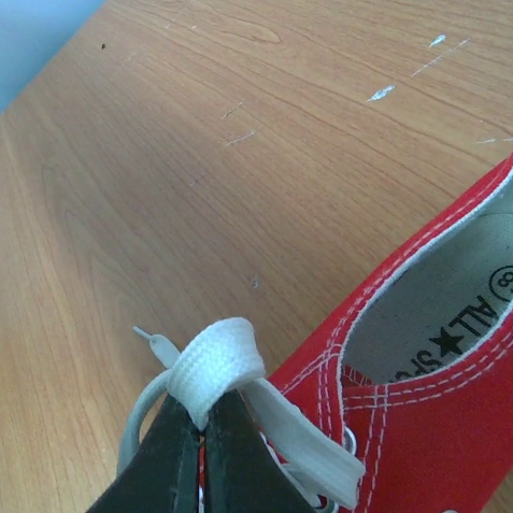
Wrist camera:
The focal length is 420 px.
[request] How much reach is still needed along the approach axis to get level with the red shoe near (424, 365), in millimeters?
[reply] 35 mm
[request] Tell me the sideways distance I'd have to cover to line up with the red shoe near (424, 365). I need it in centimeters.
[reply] 7.1 cm right
